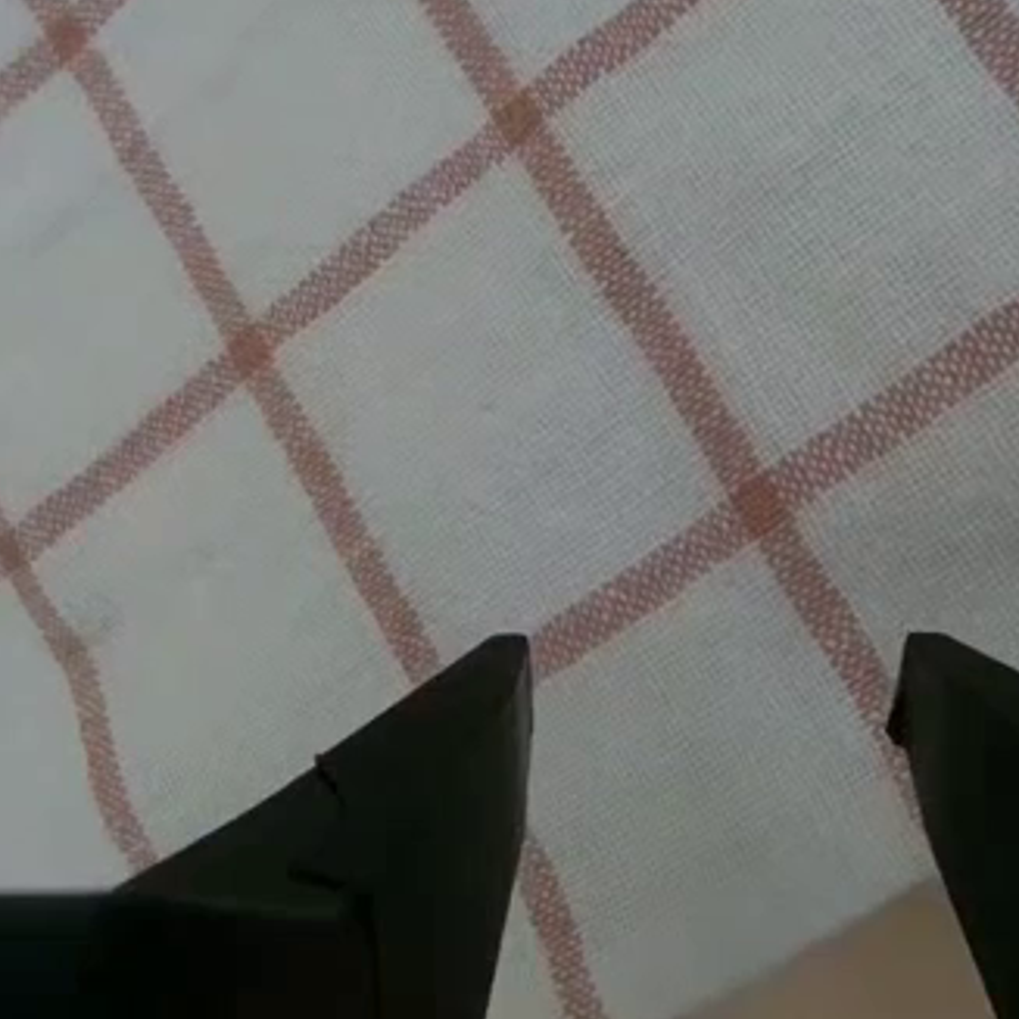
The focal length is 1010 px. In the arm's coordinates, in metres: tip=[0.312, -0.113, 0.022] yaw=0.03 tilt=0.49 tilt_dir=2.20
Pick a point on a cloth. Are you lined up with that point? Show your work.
Cloth: at (571, 353)
Going straight down, the gripper lands at: (775, 652)
Gap right in the picture ≈ -0.030 m
Gap up in the picture ≈ 0.043 m
Picture right, in the arm's axes = (cos(yaw), sin(yaw)) = (cos(0.03), sin(0.03)) = (1.000, 0.030)
Picture up, in the arm's axes = (-sin(yaw), cos(yaw)) = (-0.030, 1.000)
Move = gap right × picture right + gap up × picture up = -0.030 × (1.000, 0.030) + 0.043 × (-0.030, 1.000) = (-0.031, 0.042) m
Goal = tip + move = (0.312, -0.113) + (-0.031, 0.042) = (0.281, -0.071) m
Length of the move = √((-0.031)² + 0.042²) = 0.052 m
Lined up (within 0.02 m)? 0.052 ≥ 0.02, so no
